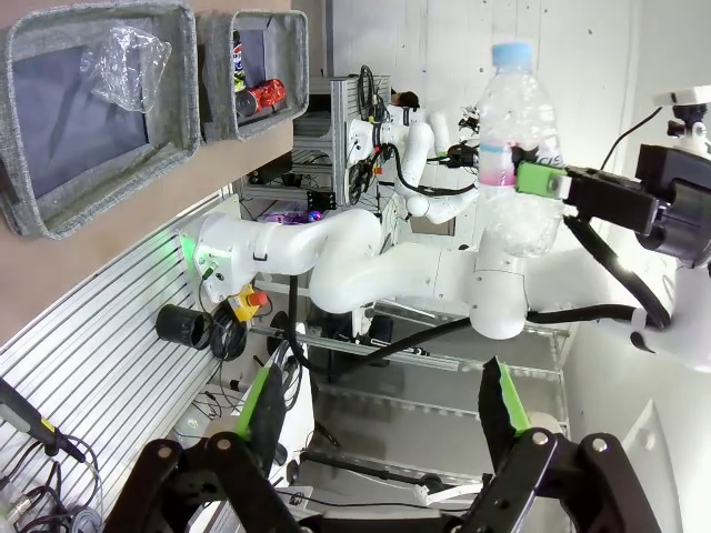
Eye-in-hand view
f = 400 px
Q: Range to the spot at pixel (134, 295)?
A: 697 millimeters
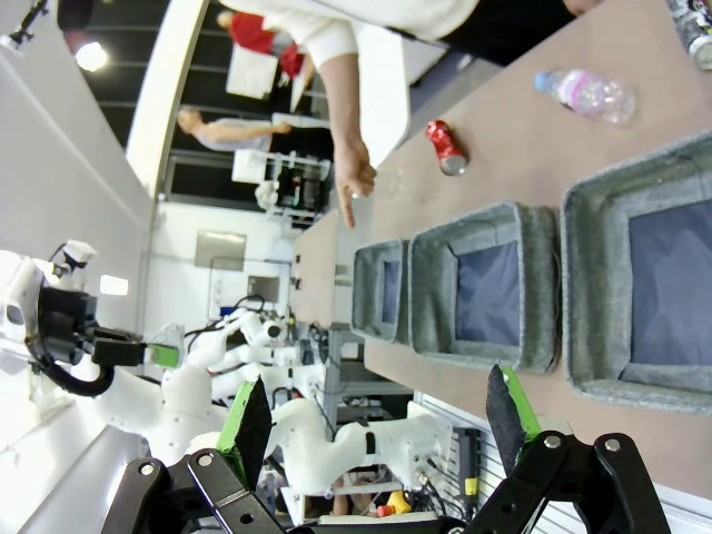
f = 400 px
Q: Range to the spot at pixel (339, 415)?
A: 2301 millimeters
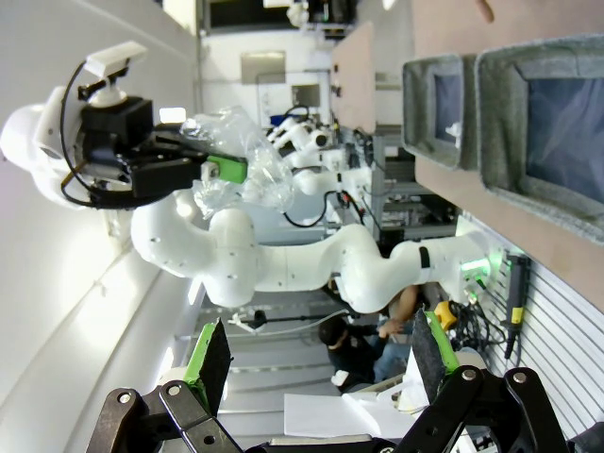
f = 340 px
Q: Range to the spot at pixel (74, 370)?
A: 1650 millimeters
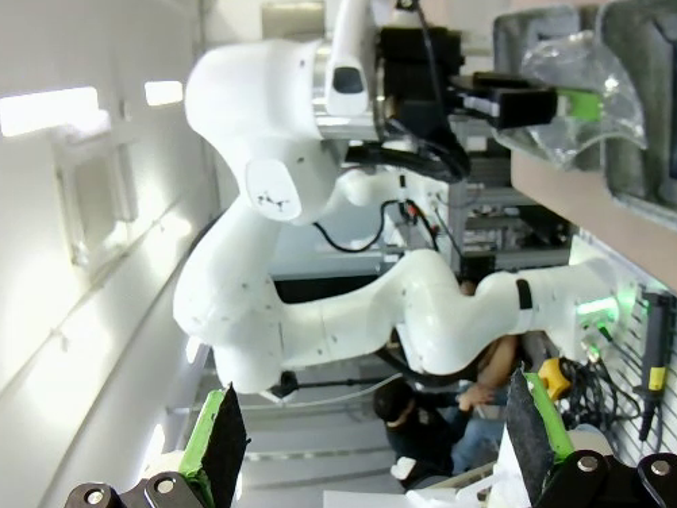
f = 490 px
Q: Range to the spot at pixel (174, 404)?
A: 3579 millimeters
